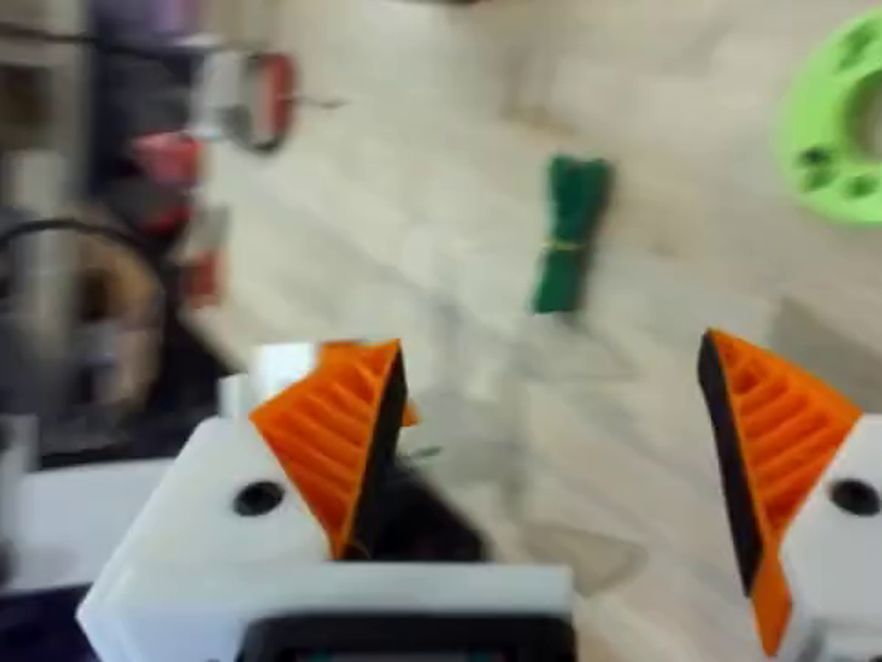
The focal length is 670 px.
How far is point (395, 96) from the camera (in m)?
0.559
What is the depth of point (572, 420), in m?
0.440
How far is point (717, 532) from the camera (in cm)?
37.0
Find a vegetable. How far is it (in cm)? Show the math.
Location: (568, 260)
Edge pixels: (564, 312), (582, 159)
Span in pixels = sqrt((582 - 564)^2 + (312 - 159)^2) = 154 px
Actual span: about 9.4 cm
Distance = focal length * actual span / span in pixels = 670 * 9.4 / 154 = 40.9 cm
